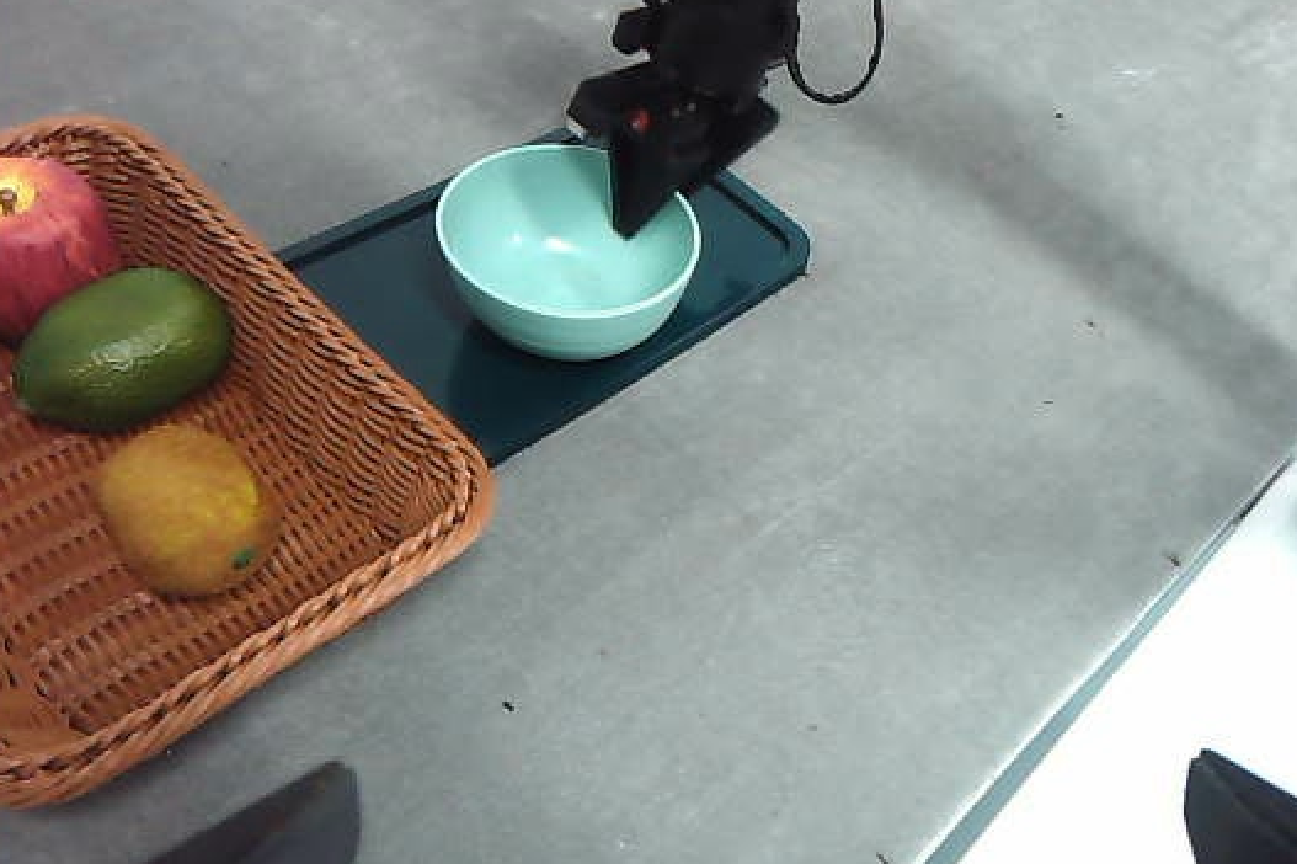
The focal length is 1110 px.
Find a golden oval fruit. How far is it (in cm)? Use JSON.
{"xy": [188, 508], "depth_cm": 39.9}
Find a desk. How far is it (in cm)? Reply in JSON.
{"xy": [783, 567], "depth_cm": 50.1}
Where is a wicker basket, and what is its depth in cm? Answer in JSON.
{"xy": [338, 422], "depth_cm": 45.4}
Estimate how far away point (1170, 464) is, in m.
0.582
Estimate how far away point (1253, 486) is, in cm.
58.4
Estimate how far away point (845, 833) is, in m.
0.433
